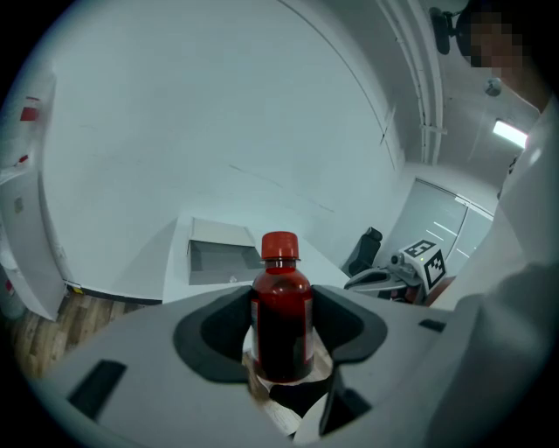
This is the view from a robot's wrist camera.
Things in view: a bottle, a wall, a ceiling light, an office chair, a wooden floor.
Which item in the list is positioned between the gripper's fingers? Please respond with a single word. Bottle
Identify the one closer to the camera: pixel (x=341, y=266) or pixel (x=273, y=263). Pixel (x=273, y=263)
Camera distance of the box seen at (x=219, y=255)? About 16.7 in
Pixel (x=242, y=310) is how far from the camera? About 3.4 in
How far into the scene is the red cap seen at (x=279, y=246), counting from the camera? About 4.3 in
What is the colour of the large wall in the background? The large wall in the background is white.
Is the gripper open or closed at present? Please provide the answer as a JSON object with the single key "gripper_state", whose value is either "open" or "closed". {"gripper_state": "open"}
